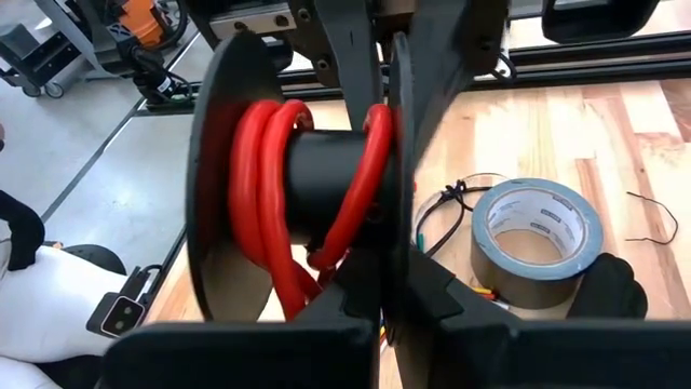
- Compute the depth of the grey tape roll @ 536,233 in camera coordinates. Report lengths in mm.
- It's roughly 381 mm from the lens.
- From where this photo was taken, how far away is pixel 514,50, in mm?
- Somewhere near 544 mm.
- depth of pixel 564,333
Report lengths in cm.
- It's 3.4 cm away.
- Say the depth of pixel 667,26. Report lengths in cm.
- Somewhere near 50.2 cm.
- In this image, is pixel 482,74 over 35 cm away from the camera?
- No
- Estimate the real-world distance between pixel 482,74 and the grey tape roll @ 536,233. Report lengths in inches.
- 11.6 in or so.
